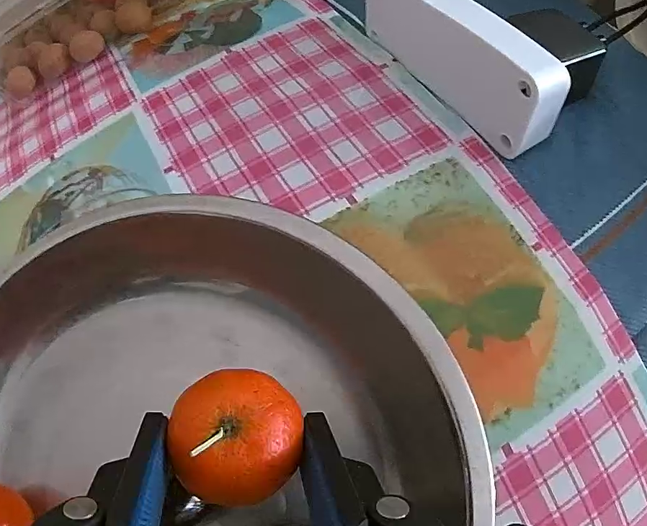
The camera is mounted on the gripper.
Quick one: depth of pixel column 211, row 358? ~16.0cm
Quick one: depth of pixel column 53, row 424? ~15.2cm
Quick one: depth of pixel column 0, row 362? ~15.3cm
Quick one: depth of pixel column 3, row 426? ~15.0cm
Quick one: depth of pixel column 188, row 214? ~15.4cm
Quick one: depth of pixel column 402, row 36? ~20.7cm
